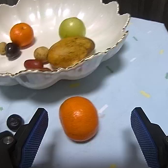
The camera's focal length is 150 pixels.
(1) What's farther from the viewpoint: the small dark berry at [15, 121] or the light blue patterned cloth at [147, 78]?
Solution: the light blue patterned cloth
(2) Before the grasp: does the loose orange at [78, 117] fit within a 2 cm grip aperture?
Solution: nope
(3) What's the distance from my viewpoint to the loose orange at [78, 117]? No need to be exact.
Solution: approximately 13 cm
